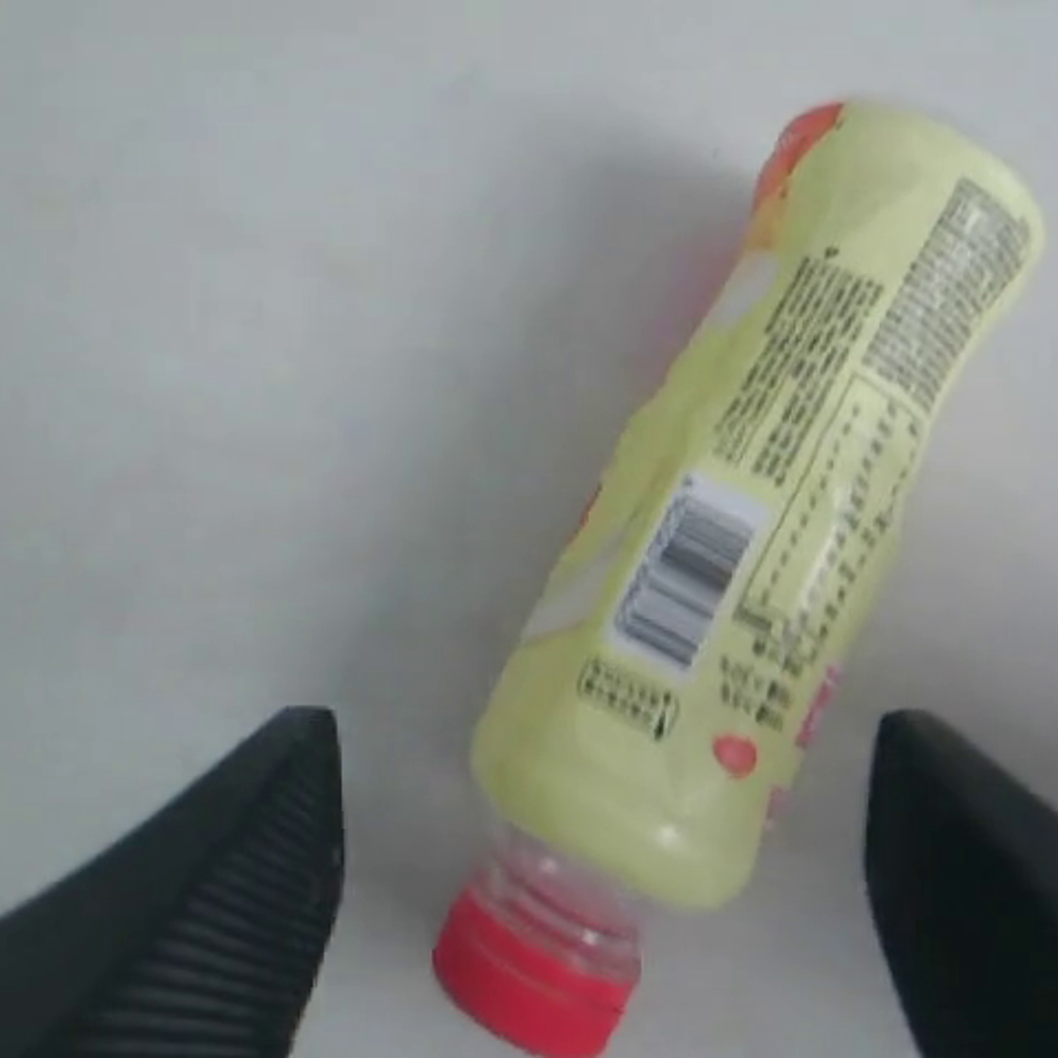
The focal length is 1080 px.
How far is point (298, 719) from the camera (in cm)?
11.2
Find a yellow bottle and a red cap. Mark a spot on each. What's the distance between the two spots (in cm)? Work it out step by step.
Yellow bottle: at (666, 682), depth ≈ 21.1 cm
Red cap: at (558, 1012), depth ≈ 21.0 cm
Gap in the image plane ≈ 6.6 cm
Depth gap = 21.1 − 21.0 = 0.1 cm
Straight-line distance = √(gap in the image plane² + depth gap²) = √(6.6² + 0.1²) = 6.6 cm
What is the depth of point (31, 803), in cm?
27.5
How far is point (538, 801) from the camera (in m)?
0.208
